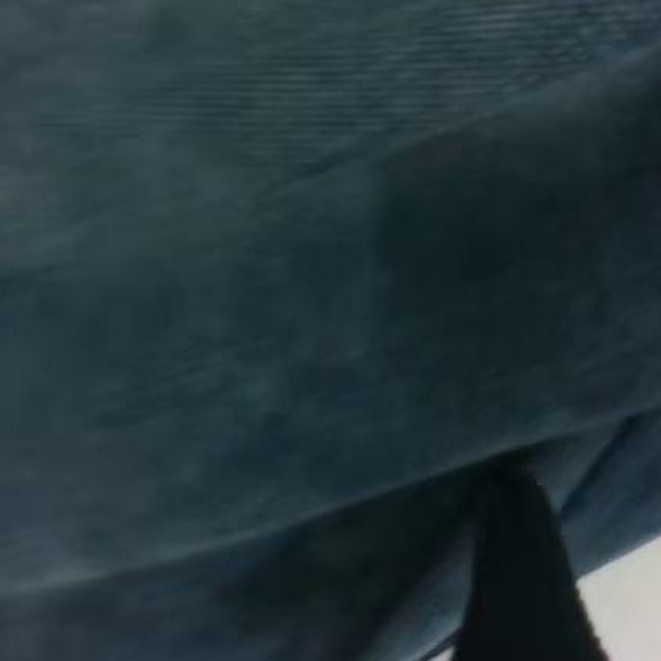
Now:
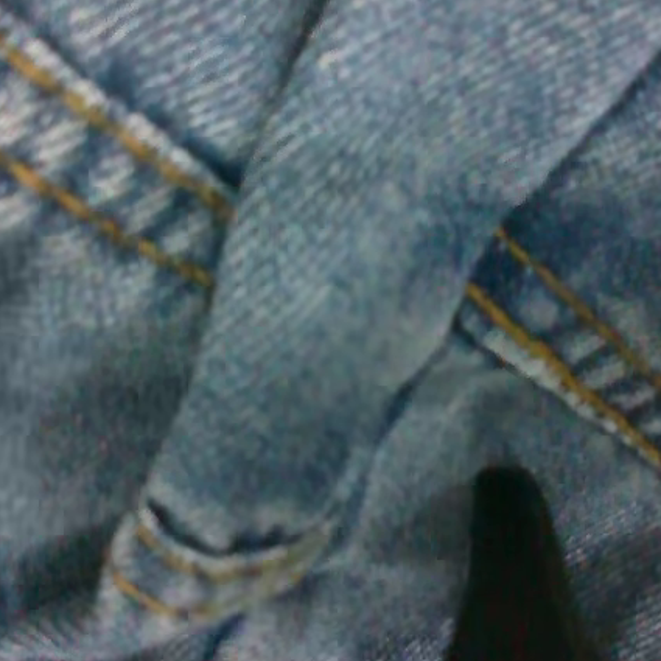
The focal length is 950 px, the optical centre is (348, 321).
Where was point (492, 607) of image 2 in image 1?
on the gripper
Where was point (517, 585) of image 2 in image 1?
on the gripper
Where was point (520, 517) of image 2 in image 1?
on the gripper
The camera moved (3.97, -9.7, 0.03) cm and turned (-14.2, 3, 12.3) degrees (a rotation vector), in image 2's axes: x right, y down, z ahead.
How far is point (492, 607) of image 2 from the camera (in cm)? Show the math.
Same point in image 1: it moves with the camera, so can't triangulate
Estimated depth ≈ 9.3 cm
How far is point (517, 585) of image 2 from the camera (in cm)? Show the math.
Same point in image 1: it moves with the camera, so can't triangulate
Estimated depth ≈ 9.6 cm
